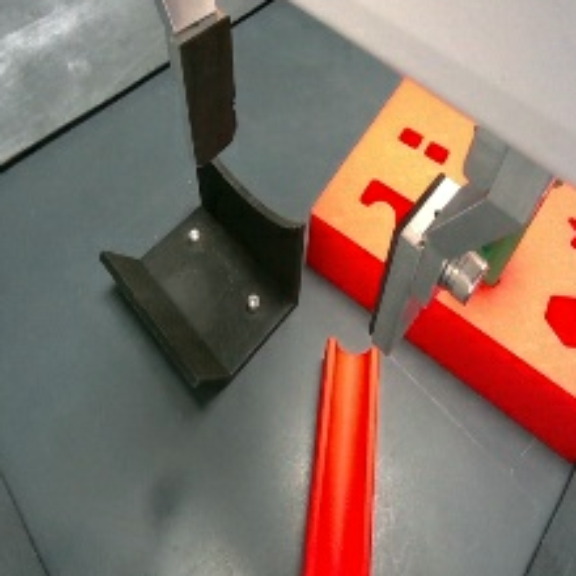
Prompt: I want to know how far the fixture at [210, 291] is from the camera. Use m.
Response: 0.337m.

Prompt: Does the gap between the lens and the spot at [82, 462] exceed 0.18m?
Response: Yes.

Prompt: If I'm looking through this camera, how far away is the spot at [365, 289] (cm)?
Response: 33.1cm.

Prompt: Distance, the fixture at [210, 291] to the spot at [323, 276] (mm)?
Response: 97mm.

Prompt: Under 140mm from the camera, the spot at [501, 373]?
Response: No.

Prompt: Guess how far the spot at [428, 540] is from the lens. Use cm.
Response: 26.5cm.

